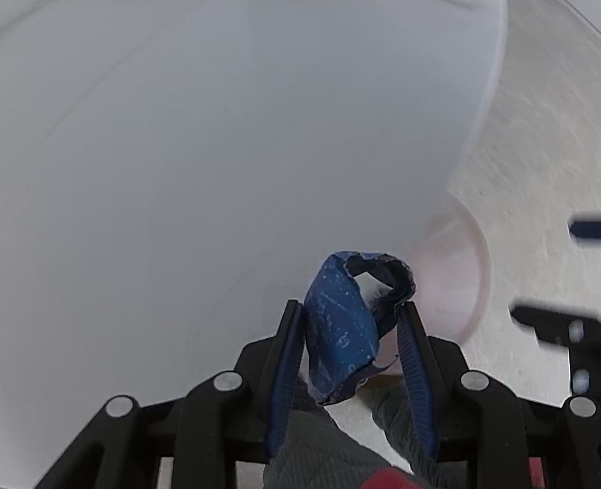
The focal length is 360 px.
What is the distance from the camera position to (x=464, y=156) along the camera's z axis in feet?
0.694

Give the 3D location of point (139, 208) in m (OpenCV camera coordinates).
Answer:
(-0.099, -0.021, 0.205)

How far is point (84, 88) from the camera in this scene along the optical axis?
0.221 metres

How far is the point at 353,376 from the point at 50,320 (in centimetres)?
20.5

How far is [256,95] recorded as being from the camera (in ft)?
0.714

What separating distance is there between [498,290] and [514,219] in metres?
0.231

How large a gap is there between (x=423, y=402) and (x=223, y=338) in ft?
0.449

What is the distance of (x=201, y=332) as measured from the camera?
0.632ft

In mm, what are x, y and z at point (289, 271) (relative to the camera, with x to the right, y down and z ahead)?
(-6, 15, 199)

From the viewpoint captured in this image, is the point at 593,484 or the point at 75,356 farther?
the point at 75,356

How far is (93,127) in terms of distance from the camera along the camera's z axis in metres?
0.215

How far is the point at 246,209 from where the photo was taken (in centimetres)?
20.4

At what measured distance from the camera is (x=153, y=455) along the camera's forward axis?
0.231 ft

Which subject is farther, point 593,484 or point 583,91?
point 583,91

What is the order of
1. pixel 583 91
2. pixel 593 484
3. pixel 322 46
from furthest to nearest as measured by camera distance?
pixel 583 91 → pixel 322 46 → pixel 593 484

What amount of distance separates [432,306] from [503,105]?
896 mm

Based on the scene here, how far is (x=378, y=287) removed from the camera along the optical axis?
0.118m

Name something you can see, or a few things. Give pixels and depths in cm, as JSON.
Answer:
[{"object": "white table", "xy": [178, 110], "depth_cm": 21.6}, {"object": "crumpled blue wrapper", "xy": [344, 323], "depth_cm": 10.0}]
